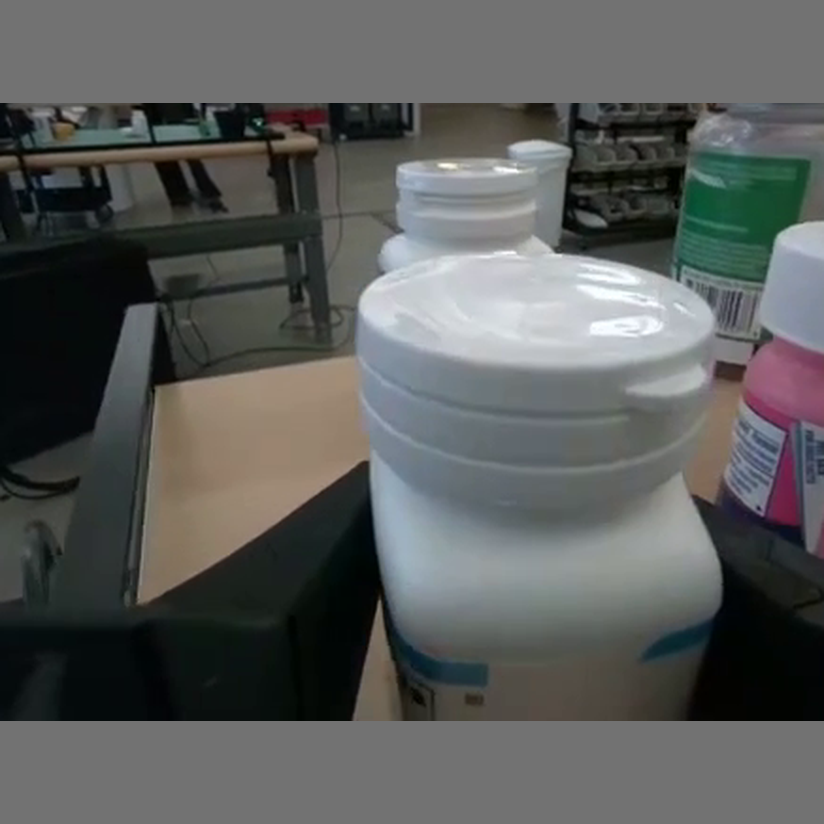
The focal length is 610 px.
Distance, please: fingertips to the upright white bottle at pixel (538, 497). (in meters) approx. 0.048 meters
